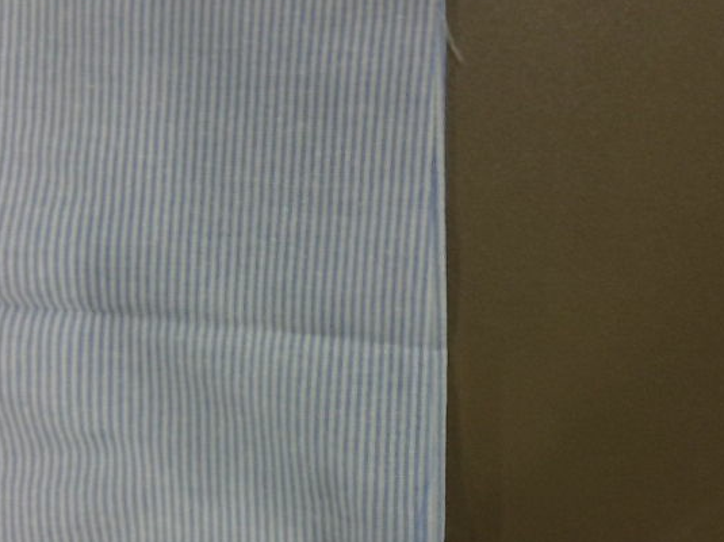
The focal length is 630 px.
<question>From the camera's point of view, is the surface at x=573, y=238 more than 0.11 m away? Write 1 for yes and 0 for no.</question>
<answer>1</answer>
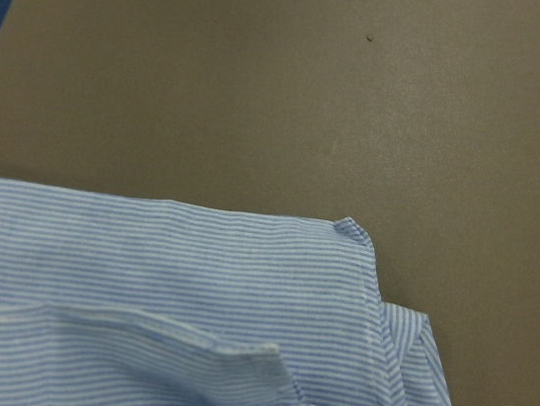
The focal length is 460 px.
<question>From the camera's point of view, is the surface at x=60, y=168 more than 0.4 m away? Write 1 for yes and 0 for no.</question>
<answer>0</answer>
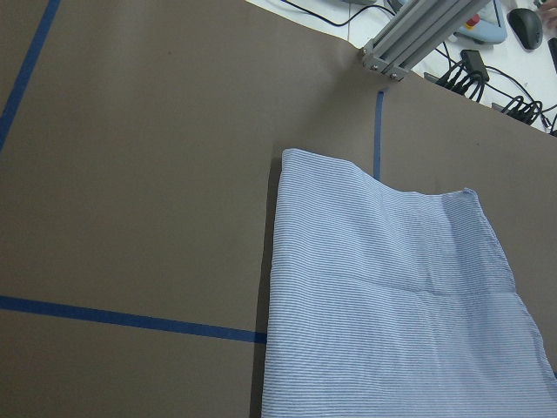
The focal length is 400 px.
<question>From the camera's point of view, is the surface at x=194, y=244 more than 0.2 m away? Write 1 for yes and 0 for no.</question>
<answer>1</answer>
